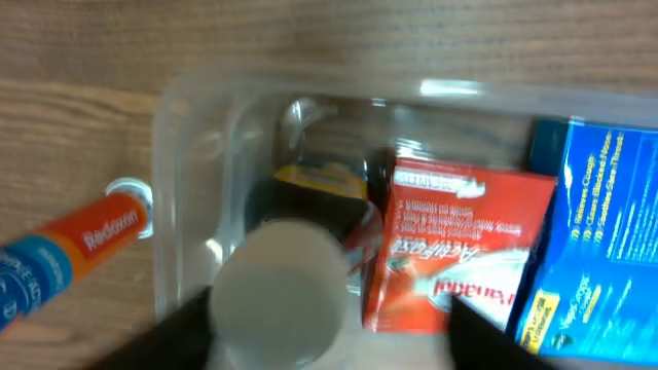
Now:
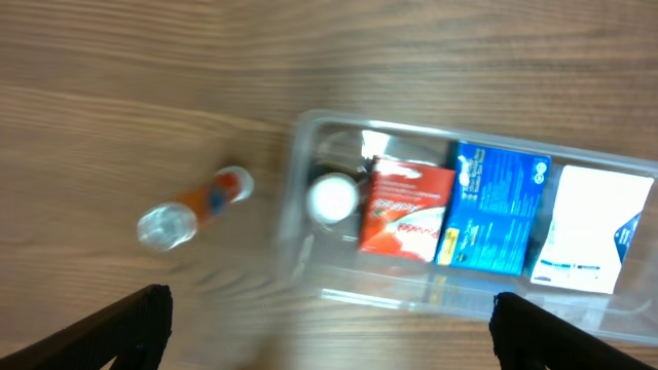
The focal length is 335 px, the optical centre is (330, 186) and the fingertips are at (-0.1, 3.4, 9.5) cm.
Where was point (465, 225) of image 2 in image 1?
[573, 287]
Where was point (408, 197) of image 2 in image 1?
[458, 233]
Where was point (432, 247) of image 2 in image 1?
[502, 320]
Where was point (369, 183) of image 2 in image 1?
[381, 209]
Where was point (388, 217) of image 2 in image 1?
[416, 270]
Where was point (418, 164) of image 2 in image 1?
[479, 169]
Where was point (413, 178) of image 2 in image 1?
[470, 197]
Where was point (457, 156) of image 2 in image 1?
[562, 152]
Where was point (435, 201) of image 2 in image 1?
[512, 239]
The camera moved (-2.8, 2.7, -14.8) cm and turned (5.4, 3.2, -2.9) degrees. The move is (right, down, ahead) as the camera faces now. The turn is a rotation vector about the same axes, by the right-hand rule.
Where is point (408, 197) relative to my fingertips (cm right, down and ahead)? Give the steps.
In image 1: (458, 233)
Lens distortion: small
Corrected for the turn = (458, 233) rotated by (-5.4, -3.2, 2.9) degrees = (436, 270)
Disparity in y = 270 - 197 = 73 px
Pixels from centre = 270 - 186 = 84 px
Depth = (focal length * move down - pixels from centre * move ahead) / disparity = (335 * 2.7 - 84 * (-14.8)) / 73 = (904.5 - (-1243.2)) / 73 = 2147.7 / 73 = 29.4 cm
Right of the camera = (x - centre x) * depth / focal length = (408 - 330) * 29.4 / 335 = 6.8 cm
Down from the camera = (y - centre y) * depth / focal length = (197 - 186) * 29.4 / 335 = 1.0 cm
From the fingertips = (right, down, depth) - fingertips = (6.8, 1.0, 29.4) - (-0.1, 3.4, 9.5) = (6.9, -2.4, 19.9) cm
Would closing now pinch that exact spot? no
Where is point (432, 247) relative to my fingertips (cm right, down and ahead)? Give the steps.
In image 1: (502, 320)
Lens distortion: small
Corrected for the turn = (502, 320) rotated by (-5.4, -3.2, 2.9) degrees = (478, 362)
Disparity in y = 362 - 247 = 115 px
Pixels from centre = 362 - 186 = 176 px
Depth = (focal length * move down - pixels from centre * move ahead) / disparity = (335 * 2.7 - 176 * (-14.8)) / 115 = (904.5 - (-2604.8)) / 115 = 3509.3 / 115 = 30.5 cm
Right of the camera = (x - centre x) * depth / focal length = (432 - 330) * 30.5 / 335 = 9.3 cm
Down from the camera = (y - centre y) * depth / focal length = (247 - 186) * 30.5 / 335 = 5.6 cm
From the fingertips = (right, down, depth) - fingertips = (9.3, 5.6, 30.5) - (-0.1, 3.4, 9.5) = (9.4, 2.2, 21.0) cm
Would closing now pinch that exact spot? no
